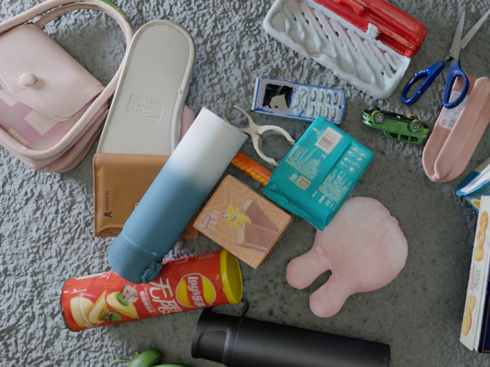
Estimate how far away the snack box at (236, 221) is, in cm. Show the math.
Edge pixels: (209, 198), (276, 244)
Real size across the line of sight ≈ 10.3 cm
Size in pixels = √((276 - 209)² + (244 - 198)²) = 81 px
Focal length ≈ 600 px
Distance from the camera = focal length × real size / size in pixels = 600 × 10.3 / 81 = 76.3 cm
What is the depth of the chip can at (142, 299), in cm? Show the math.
Edge pixels: (60, 306), (241, 274)
Real size across the line of sight ≈ 23.2 cm
Size in pixels = √((241 - 60)² + (306 - 274)²) = 184 px
Distance from the camera = focal length × real size / size in pixels = 600 × 23.2 / 184 = 75.7 cm
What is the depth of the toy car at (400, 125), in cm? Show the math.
Edge pixels: (362, 117), (430, 132)
Real size across the line of sight ≈ 9.2 cm
Size in pixels = √((430 - 362)² + (132 - 117)²) = 70 px
Distance from the camera = focal length × real size / size in pixels = 600 × 9.2 / 70 = 78.9 cm
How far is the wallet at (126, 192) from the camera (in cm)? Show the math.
Edge pixels: (94, 232), (198, 232)
Real size across the line of sight ≈ 13.1 cm
Size in pixels = 198 - 94 = 104 px
Distance from the camera = focal length × real size / size in pixels = 600 × 13.1 / 104 = 75.6 cm
